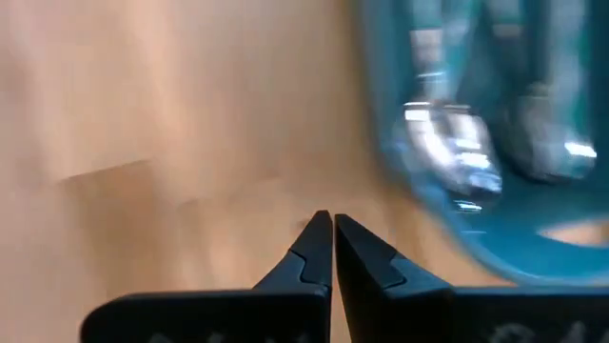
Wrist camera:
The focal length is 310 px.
Question: please estimate depth for the spot at pixel (122, 149)
I need it in cm. Return JSON.
Answer: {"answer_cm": 13.2}

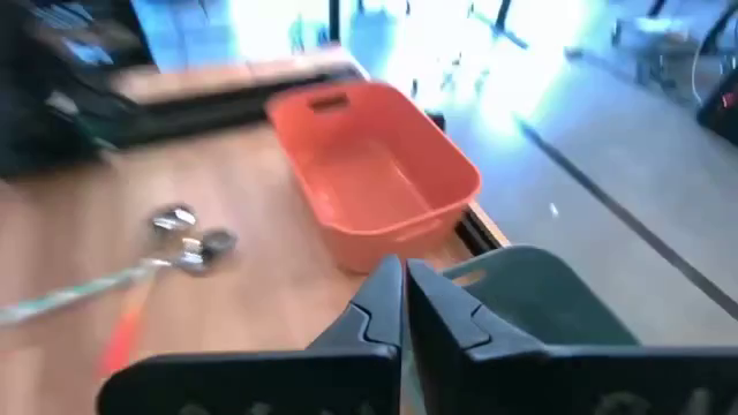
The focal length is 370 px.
Question: please estimate depth for the spot at pixel (409, 105)
I need it in cm. Return JSON.
Answer: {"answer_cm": 39.8}

